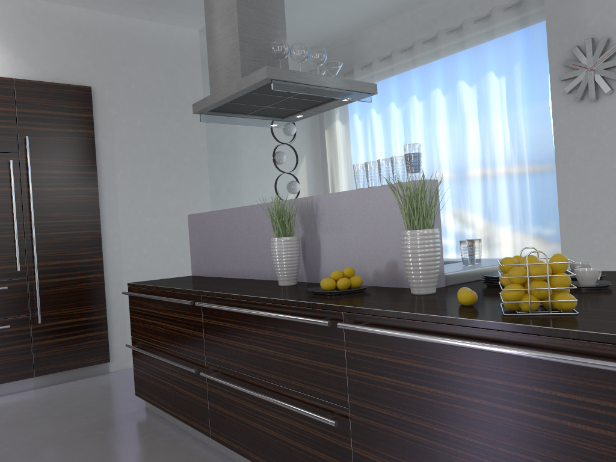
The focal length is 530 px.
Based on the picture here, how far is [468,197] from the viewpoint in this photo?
5477mm

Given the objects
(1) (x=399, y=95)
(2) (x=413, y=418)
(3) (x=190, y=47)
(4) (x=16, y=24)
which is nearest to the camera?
(2) (x=413, y=418)

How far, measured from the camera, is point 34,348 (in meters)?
4.28

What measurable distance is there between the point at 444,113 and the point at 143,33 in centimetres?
309

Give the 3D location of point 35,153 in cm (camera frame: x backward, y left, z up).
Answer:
(-434, 222, 63)

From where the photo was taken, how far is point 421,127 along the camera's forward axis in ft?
19.1

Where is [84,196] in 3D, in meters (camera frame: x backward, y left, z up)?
(-4.56, 1.91, 0.30)

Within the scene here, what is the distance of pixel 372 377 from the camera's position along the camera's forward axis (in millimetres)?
1775

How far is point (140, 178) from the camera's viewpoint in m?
4.92

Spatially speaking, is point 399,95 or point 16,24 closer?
point 16,24

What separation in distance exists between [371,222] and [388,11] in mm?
4320

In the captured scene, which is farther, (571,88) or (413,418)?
(571,88)

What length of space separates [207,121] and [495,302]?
110 inches

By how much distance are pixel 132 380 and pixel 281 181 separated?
11.1 ft

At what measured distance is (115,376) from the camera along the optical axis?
4.53 m

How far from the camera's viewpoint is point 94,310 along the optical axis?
4.57 metres

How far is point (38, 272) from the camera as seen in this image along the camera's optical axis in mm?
4314

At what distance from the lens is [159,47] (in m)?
5.09

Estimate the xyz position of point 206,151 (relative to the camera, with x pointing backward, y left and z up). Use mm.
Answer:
(-5346, 1022, 793)

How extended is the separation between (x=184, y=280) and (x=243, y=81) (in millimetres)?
1326

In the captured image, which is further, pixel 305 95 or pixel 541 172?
pixel 541 172

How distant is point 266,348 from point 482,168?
3719 mm

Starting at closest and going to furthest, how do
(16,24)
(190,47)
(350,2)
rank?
(16,24)
(190,47)
(350,2)
